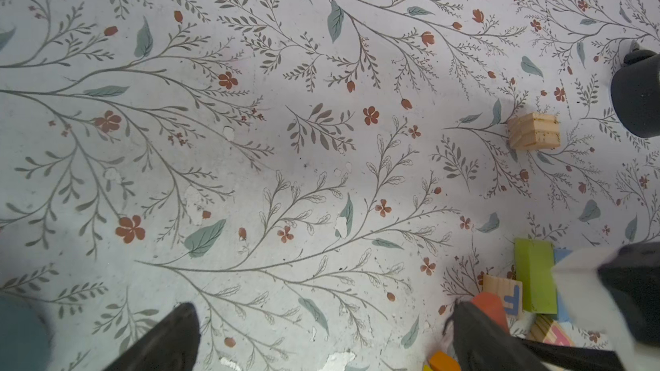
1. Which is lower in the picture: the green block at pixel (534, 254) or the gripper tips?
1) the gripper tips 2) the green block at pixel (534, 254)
1
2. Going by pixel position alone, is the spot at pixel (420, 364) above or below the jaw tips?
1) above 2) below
2
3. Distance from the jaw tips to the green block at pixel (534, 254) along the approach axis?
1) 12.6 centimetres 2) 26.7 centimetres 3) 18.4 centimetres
1
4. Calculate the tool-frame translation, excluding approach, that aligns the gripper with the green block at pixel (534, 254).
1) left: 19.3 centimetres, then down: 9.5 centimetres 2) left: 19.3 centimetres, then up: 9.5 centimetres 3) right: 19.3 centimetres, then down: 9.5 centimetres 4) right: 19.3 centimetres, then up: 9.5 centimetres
3
